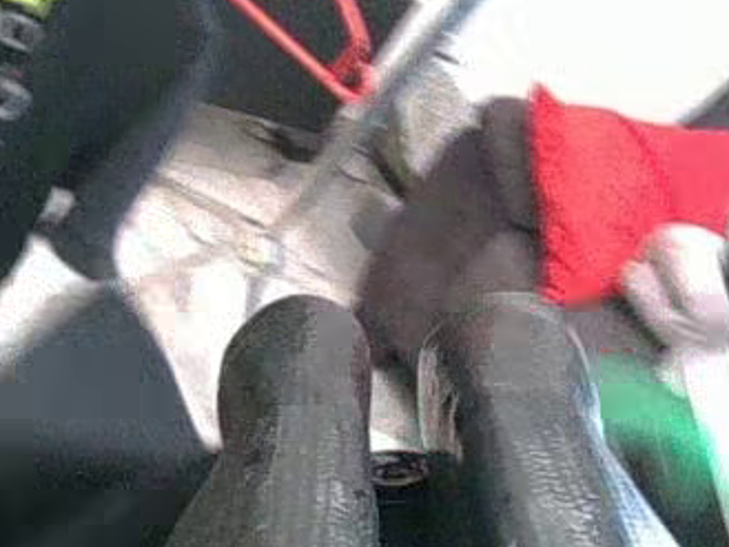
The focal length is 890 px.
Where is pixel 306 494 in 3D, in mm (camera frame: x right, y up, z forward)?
(-4, -14, 54)

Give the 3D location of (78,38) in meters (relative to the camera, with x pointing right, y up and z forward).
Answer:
(-0.183, 0.150, 0.566)

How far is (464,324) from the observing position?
0.270ft

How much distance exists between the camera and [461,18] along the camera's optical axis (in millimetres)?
920

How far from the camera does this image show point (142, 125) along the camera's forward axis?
23.15 inches

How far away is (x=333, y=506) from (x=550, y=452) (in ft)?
0.049

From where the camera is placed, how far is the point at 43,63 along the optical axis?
57.2 cm

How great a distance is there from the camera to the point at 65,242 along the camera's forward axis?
610 mm

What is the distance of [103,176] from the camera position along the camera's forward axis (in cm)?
60.2

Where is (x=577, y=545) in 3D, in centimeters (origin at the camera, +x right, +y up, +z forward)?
(1.2, -1.6, 5.1)

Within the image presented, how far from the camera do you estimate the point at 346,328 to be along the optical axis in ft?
0.286

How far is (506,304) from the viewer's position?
9.5 centimetres

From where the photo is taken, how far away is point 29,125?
59.0cm
